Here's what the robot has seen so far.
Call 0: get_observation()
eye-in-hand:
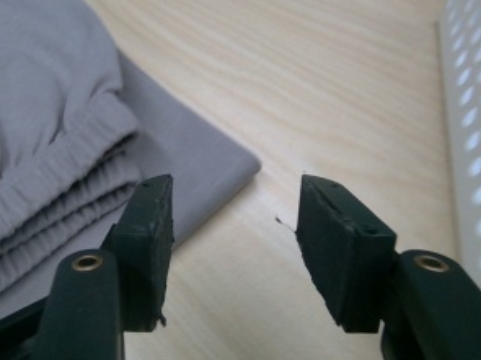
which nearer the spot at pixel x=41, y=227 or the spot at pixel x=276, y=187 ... the spot at pixel x=41, y=227
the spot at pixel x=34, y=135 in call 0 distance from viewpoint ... 16.0 centimeters
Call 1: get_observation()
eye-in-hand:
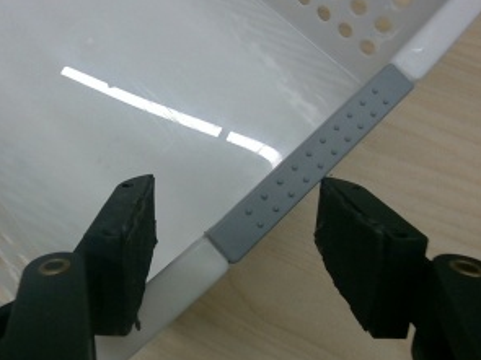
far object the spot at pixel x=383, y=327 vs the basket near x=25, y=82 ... the basket near x=25, y=82
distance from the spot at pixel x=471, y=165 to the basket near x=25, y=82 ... 29.2 centimeters
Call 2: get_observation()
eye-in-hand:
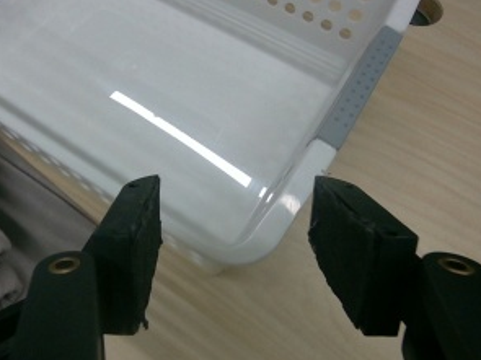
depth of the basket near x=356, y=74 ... 16.5 centimeters
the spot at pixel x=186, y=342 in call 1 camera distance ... 18.9 centimeters
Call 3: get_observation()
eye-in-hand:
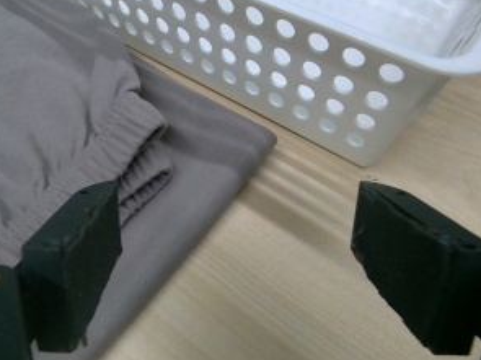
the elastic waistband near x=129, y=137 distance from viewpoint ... 16.7 centimeters
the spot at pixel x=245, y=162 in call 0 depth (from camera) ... 17.2 centimeters
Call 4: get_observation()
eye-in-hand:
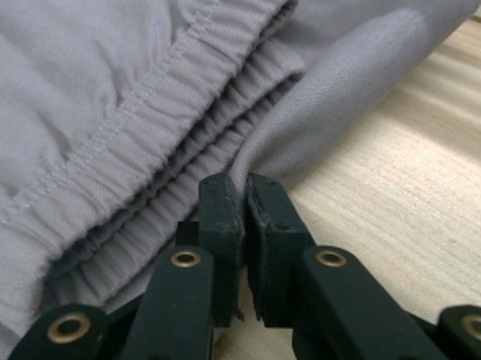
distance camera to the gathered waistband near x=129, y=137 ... 10.4 centimeters
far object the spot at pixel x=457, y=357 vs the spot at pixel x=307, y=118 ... the spot at pixel x=307, y=118
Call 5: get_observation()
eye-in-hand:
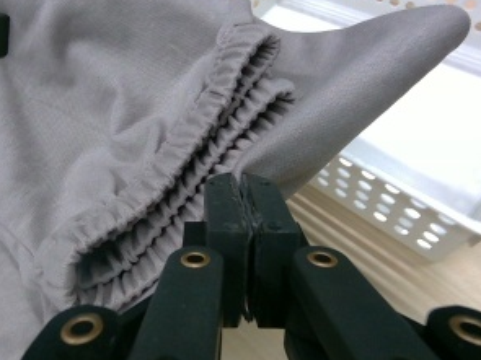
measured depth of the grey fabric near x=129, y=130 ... 17.7 centimeters
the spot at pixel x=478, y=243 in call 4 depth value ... 11.0 centimeters
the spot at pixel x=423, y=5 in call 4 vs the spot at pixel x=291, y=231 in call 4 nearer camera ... the spot at pixel x=291, y=231 in call 4
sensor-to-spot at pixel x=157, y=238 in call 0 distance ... 7.4 centimeters
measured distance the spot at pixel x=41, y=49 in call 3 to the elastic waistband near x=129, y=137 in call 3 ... 9.9 centimeters
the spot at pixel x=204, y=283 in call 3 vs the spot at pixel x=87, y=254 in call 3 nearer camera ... the spot at pixel x=87, y=254 in call 3
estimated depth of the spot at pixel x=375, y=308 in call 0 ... 7.6 centimeters
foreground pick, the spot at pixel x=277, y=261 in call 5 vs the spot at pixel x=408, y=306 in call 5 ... the spot at pixel x=277, y=261 in call 5
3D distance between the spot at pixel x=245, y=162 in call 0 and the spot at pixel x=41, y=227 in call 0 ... 9.6 centimeters
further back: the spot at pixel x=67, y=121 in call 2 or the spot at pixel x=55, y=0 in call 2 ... the spot at pixel x=55, y=0 in call 2
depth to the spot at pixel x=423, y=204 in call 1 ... 23.1 centimeters
